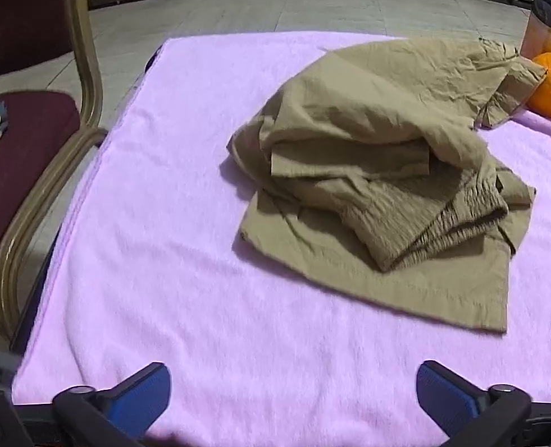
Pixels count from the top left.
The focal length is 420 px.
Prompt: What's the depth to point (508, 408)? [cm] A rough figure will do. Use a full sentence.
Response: Relative to the camera, point (508, 408) sits at a depth of 8cm.

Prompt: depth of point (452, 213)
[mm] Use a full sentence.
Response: In camera coordinates, point (452, 213) has a depth of 326mm.

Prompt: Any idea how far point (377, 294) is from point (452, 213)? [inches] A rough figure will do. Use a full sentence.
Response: The straight-line distance between point (377, 294) and point (452, 213) is 4in.

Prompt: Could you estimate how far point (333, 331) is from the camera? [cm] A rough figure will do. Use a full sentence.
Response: The distance between the lens and point (333, 331) is 29cm.

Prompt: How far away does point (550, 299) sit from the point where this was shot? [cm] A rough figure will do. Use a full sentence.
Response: Point (550, 299) sits 30cm from the camera.

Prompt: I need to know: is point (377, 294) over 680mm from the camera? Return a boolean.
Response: false

